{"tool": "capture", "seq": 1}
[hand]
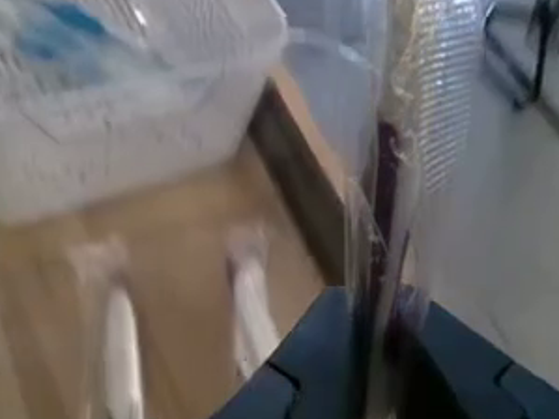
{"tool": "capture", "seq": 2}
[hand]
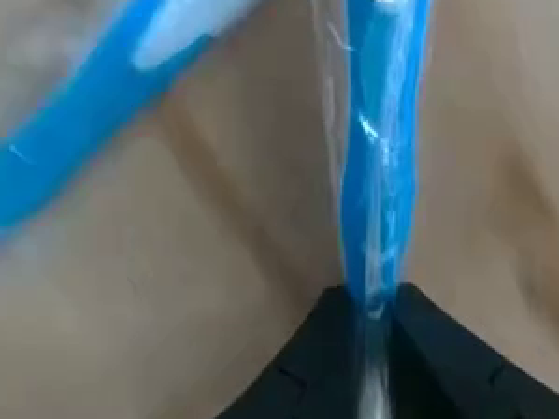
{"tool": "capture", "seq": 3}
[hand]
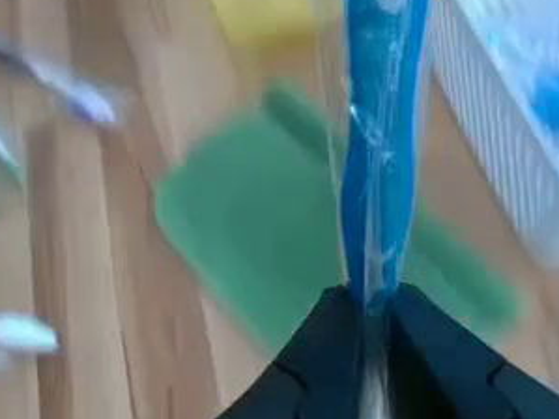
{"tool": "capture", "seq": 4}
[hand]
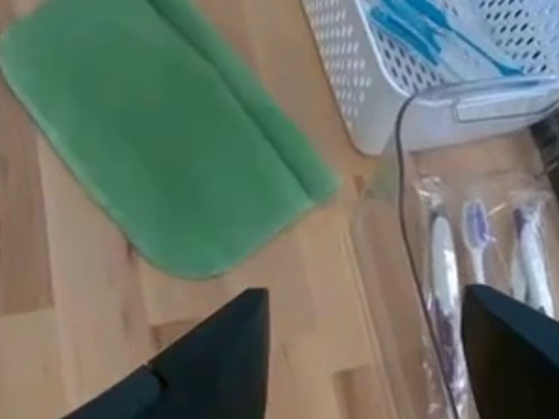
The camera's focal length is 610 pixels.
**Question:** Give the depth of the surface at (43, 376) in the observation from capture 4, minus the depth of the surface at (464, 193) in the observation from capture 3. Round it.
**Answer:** -5 centimeters

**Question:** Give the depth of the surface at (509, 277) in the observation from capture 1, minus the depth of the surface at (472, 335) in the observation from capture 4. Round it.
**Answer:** 129 centimeters

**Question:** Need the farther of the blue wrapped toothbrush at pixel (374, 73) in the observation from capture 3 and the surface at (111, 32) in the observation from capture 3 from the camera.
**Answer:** the surface at (111, 32) in the observation from capture 3

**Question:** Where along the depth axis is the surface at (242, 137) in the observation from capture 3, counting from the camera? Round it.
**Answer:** 36 centimeters

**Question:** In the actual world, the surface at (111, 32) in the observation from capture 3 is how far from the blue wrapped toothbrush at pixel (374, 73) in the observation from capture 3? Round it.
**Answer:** 36 centimeters

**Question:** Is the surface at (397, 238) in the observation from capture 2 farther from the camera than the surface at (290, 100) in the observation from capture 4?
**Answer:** no

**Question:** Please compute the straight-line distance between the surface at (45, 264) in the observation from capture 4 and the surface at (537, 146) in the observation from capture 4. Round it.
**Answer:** 32 centimeters

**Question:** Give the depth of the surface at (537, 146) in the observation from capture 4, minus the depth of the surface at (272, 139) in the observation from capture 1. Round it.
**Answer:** 8 centimeters

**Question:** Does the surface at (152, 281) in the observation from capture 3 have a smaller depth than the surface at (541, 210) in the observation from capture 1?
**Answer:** yes

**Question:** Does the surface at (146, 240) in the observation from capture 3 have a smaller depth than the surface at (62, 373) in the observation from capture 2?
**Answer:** no

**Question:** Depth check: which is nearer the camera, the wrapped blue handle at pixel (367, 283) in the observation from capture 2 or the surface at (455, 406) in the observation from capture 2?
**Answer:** the surface at (455, 406) in the observation from capture 2

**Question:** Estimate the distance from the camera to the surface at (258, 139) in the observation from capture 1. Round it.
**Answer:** 33 centimeters

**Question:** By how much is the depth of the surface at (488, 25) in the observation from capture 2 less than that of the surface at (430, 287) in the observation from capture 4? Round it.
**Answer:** 25 centimeters

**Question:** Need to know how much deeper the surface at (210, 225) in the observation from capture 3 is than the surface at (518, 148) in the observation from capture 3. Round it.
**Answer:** 5 centimeters

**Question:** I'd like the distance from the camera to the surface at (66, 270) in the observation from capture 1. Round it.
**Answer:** 27 centimeters

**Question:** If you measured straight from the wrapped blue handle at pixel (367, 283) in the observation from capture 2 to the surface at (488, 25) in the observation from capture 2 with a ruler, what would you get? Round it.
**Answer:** 5 centimeters

